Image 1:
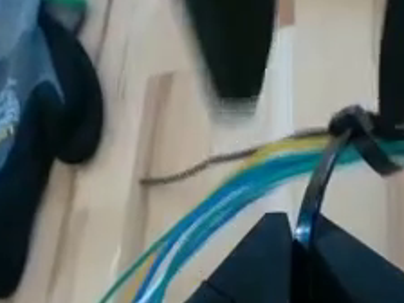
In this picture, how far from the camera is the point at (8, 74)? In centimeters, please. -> 35.7
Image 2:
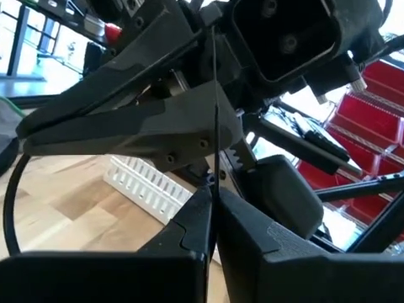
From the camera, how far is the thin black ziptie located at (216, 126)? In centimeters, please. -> 11.8
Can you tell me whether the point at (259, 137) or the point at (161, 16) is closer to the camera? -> point at (161, 16)
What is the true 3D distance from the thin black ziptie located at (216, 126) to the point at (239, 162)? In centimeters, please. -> 3.9
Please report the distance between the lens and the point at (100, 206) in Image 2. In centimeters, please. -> 40.0
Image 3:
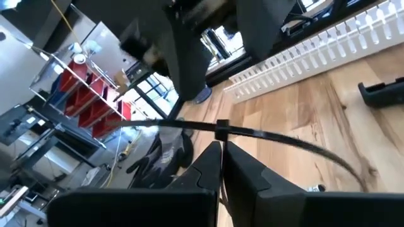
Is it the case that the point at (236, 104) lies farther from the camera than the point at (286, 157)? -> Yes.
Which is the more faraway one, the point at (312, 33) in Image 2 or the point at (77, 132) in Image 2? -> point at (312, 33) in Image 2
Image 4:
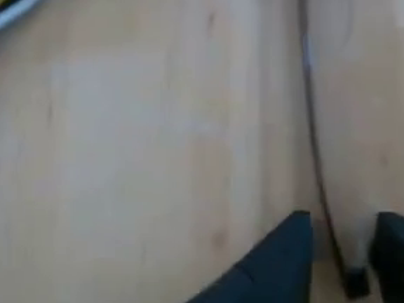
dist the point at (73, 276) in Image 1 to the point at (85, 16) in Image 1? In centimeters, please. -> 17.3
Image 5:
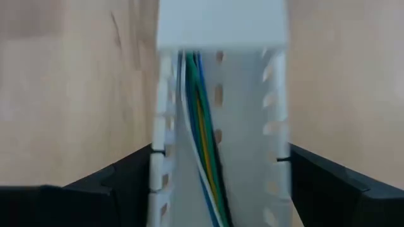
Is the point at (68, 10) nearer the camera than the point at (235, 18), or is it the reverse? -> point at (235, 18)
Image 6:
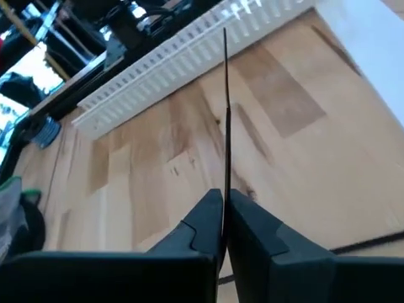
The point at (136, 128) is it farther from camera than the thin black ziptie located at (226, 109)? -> Yes.
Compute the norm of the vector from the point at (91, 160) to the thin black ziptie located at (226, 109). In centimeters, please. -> 24.0
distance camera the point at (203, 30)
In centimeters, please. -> 38.5
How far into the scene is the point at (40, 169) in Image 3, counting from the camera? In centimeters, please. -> 319.5
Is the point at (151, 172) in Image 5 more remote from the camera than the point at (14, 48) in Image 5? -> No.
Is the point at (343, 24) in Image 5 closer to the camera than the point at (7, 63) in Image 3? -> Yes.
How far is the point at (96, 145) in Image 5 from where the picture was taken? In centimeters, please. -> 13.0
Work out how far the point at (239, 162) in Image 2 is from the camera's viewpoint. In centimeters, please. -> 15.0
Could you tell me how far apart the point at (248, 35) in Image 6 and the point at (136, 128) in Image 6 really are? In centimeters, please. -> 20.4
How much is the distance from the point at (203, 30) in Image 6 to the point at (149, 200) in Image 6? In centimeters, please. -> 24.7
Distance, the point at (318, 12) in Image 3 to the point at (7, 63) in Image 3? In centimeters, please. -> 438.1
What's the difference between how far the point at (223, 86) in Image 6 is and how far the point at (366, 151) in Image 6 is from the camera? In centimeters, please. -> 14.3
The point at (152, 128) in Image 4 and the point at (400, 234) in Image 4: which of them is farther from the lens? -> point at (152, 128) in Image 4
